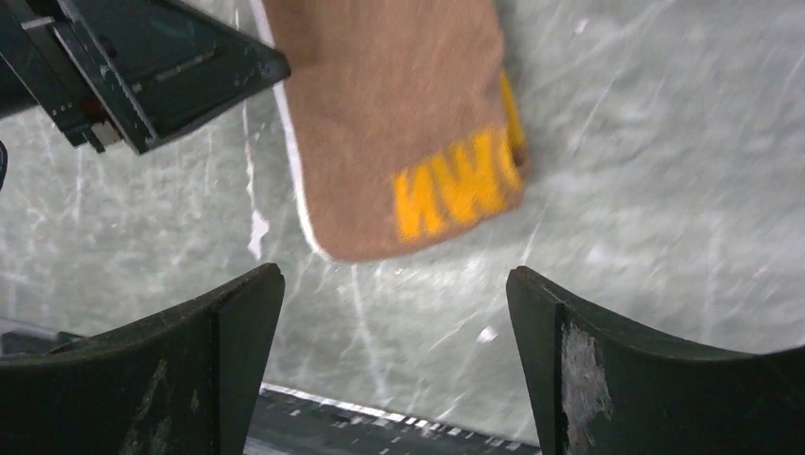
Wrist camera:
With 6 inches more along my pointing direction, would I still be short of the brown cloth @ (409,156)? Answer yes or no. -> No.
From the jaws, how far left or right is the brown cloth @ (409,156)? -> Right 0.2 inches.
